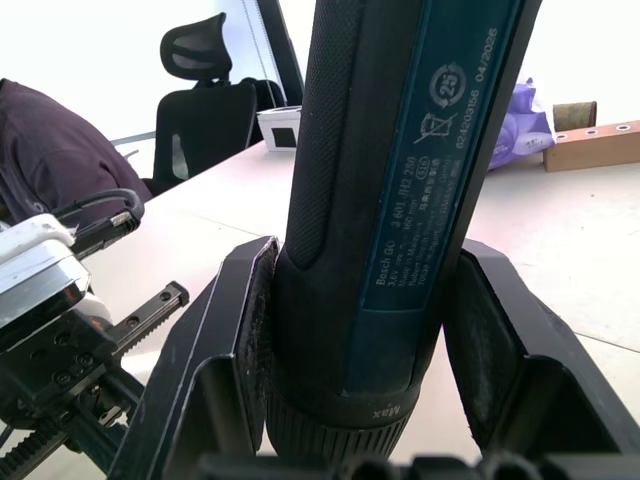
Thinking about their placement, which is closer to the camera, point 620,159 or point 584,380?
point 584,380

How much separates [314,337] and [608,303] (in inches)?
9.94

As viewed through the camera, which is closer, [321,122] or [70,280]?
[321,122]

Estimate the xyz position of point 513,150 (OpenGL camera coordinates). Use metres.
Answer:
(0.197, 0.088, -0.396)

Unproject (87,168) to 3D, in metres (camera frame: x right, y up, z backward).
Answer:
(-0.505, 0.148, -0.843)

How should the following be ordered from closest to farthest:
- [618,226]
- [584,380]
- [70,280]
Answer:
[584,380]
[70,280]
[618,226]

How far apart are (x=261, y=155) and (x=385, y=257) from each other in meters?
0.675

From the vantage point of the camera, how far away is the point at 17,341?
5.26 inches

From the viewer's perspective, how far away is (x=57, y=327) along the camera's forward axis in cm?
14.2

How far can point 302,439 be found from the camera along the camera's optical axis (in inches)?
3.42

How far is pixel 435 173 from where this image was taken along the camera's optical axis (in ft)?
0.198

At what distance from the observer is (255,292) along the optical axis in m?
0.071

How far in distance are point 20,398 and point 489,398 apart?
0.154 meters

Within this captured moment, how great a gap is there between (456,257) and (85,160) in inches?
37.72

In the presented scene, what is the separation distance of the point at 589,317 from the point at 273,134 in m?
0.608

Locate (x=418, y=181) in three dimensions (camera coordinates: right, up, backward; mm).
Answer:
(15, 8, -60)

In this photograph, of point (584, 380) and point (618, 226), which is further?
point (618, 226)

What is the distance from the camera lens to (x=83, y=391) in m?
0.146

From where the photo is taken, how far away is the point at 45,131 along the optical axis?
32.50 inches

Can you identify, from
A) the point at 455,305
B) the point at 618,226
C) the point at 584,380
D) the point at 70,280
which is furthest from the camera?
the point at 618,226

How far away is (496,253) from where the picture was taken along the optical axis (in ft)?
0.245

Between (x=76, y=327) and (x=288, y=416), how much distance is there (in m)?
0.104

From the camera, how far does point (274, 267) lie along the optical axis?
0.282ft
